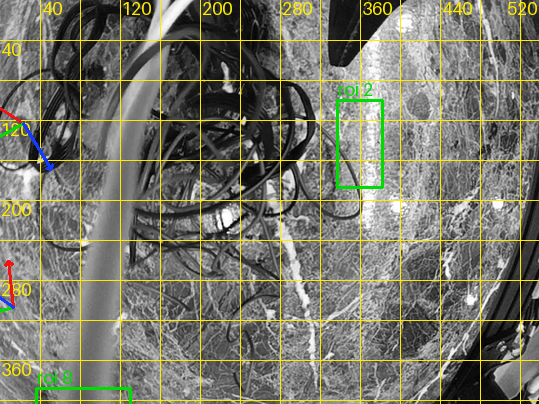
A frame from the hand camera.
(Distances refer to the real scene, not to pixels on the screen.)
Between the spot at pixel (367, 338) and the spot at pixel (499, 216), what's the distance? ~14.4 centimeters
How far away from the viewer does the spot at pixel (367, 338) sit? ~20.5 centimeters
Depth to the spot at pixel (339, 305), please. ~18.7 centimeters
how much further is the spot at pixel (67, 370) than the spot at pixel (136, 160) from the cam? ~5.6 centimeters
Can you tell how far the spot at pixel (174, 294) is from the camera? ~17.0 centimeters
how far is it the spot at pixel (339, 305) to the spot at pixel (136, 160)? ~15.7 centimeters
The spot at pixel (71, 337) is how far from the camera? ~17.6 centimeters
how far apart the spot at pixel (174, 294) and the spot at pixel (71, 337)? ~11.5 centimeters
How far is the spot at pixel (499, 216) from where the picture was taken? ~18.1 centimeters
